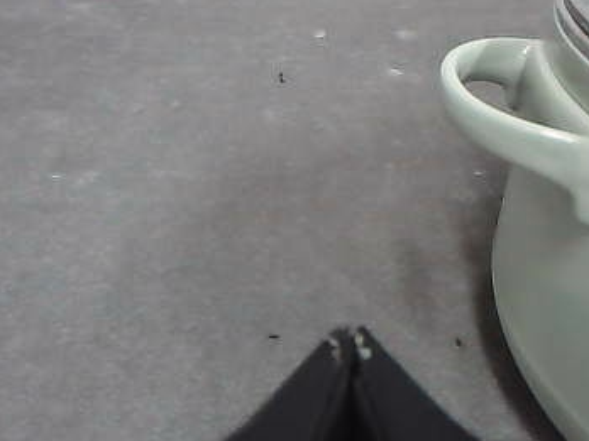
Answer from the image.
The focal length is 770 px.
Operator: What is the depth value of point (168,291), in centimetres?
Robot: 32.8 centimetres
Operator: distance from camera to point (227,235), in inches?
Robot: 14.2 inches
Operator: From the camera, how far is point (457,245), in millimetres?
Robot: 349 millimetres
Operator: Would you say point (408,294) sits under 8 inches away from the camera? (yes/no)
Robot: No
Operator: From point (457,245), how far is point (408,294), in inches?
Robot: 1.7 inches
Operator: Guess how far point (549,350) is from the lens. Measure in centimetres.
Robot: 23.3 centimetres
